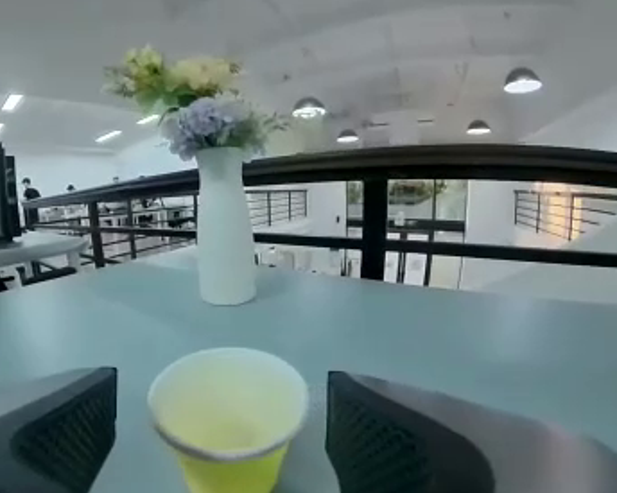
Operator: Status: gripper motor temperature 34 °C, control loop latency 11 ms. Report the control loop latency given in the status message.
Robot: The control loop latency is 11 ms.
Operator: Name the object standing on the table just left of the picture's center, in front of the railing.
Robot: It is a white vase holding flowers.
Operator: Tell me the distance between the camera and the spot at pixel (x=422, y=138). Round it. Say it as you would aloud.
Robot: five hundred eighty centimetres
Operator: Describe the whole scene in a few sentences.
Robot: A yellow cup sits between two dark gripper jaws on a blue-green tabletop, with a white vase of flowers behind it. Beyond the table is a dark railing overlooking a bright, open indoor space with white walls and hanging lamps. A few people can be seen in the background at the far left.
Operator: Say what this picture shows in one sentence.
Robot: The picture shows a gripper around a yellow cup on a table, with a flower vase and a dark railing behind it in a bright indoor space.
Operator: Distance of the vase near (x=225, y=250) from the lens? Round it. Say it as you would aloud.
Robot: thirty-nine centimetres
